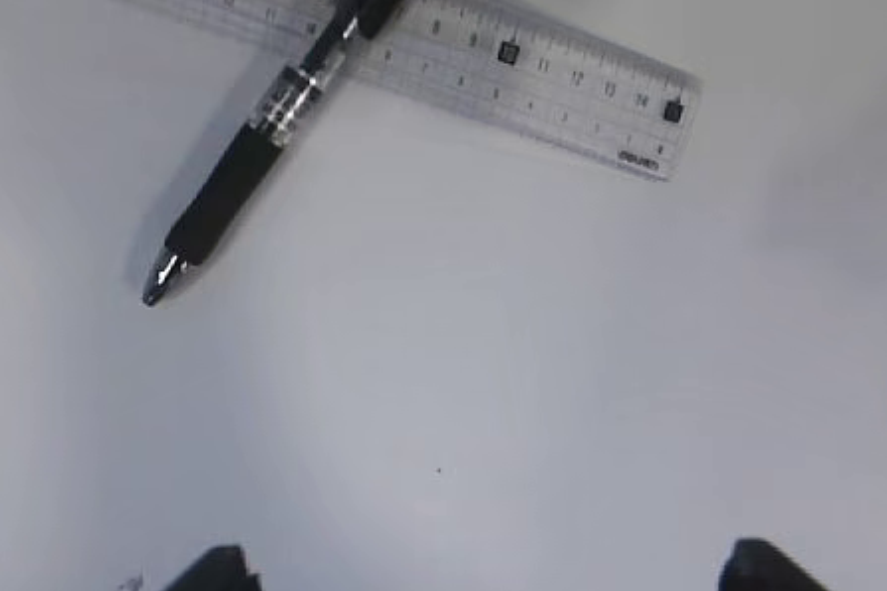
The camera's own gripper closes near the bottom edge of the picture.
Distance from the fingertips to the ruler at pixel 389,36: seven inches.
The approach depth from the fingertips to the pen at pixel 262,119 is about six inches.
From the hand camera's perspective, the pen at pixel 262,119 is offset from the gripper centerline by one inch up.
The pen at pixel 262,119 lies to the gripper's left.
